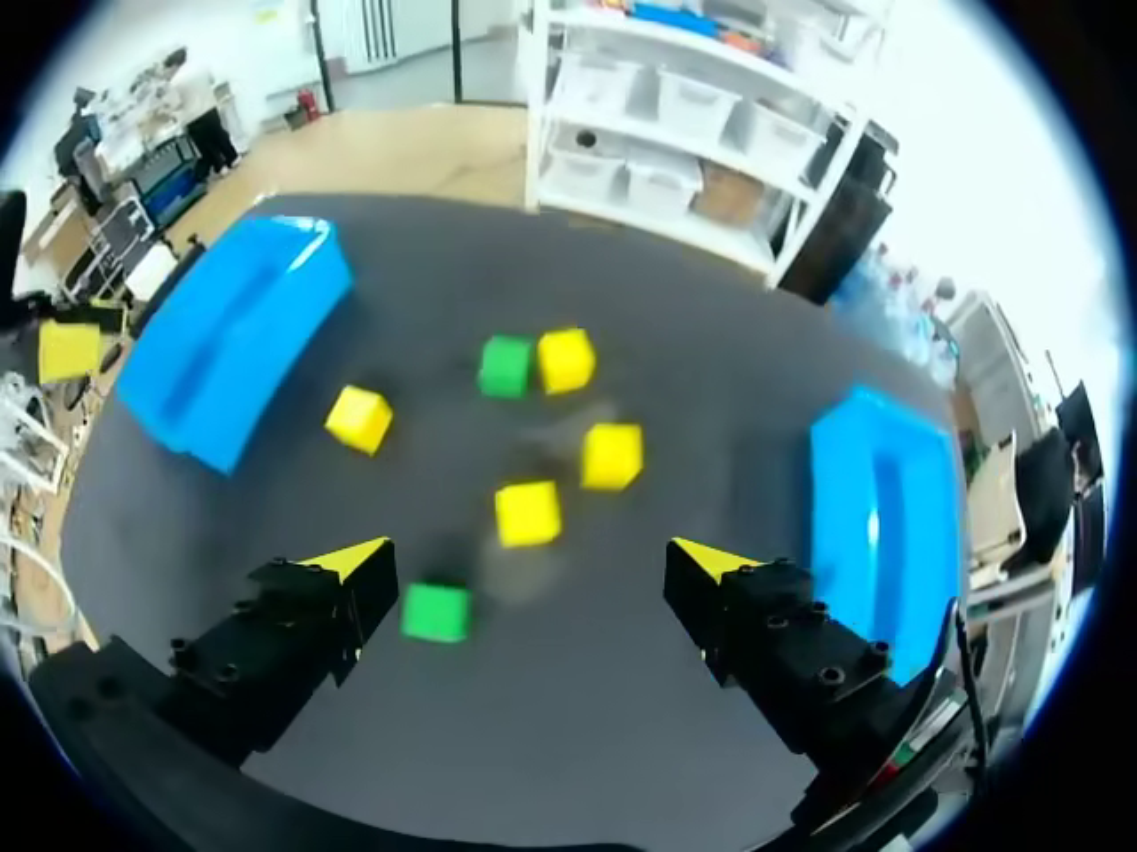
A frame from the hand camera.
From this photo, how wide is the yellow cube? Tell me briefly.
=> I'd put it at 4cm.
